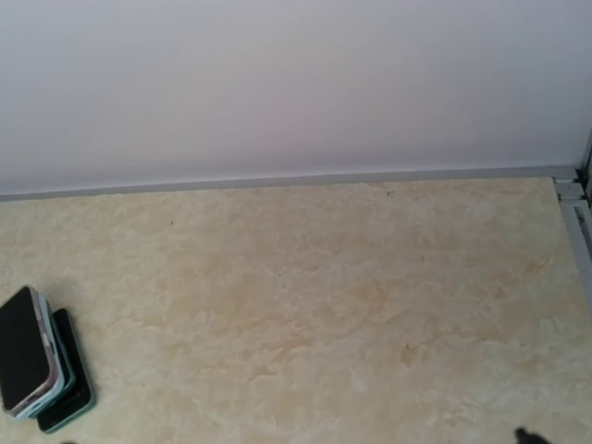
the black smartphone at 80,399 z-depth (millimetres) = 443
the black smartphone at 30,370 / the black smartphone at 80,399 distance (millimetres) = 60
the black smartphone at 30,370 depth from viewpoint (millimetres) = 439
